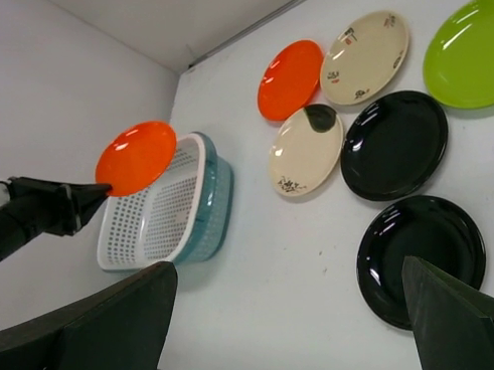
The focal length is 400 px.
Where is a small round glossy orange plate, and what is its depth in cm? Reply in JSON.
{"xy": [141, 153], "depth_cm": 63.5}
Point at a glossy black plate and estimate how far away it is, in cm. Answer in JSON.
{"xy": [427, 227], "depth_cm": 44.3}
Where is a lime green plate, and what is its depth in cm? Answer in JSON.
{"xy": [492, 47], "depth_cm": 45.5}
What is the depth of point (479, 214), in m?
0.418
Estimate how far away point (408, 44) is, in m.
0.543
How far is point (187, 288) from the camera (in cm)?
72.8
